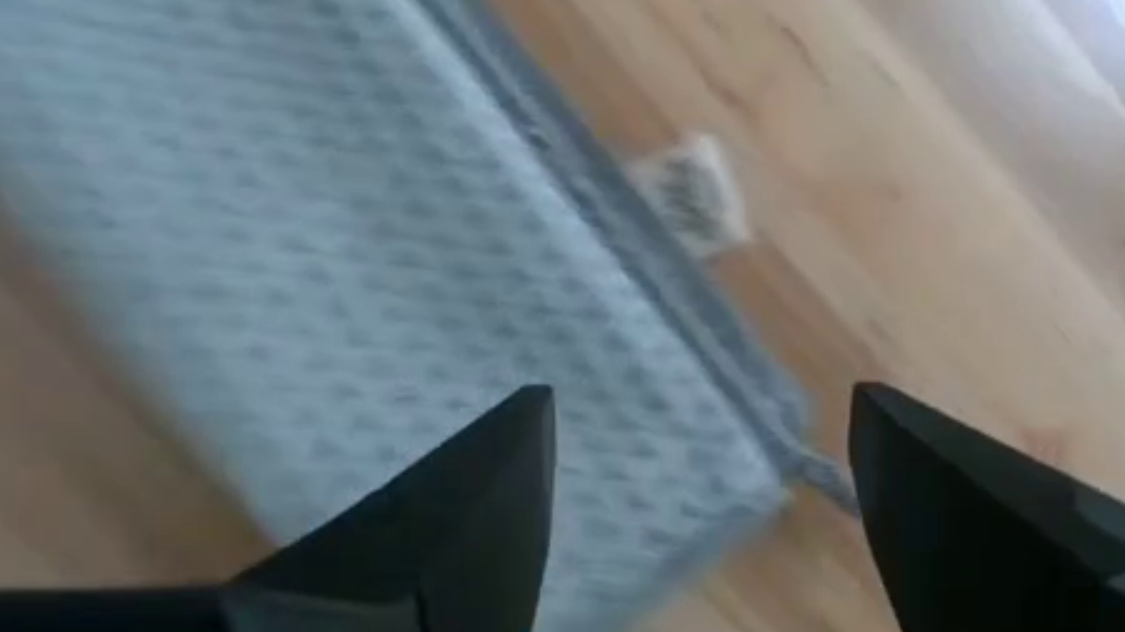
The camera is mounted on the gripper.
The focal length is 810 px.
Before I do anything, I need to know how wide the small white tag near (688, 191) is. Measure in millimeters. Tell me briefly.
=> The span of the small white tag near (688, 191) from edge to edge is 20 mm.
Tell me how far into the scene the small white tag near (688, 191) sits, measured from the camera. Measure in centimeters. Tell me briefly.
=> From the viewpoint of this photo, the small white tag near (688, 191) is 18.2 cm away.
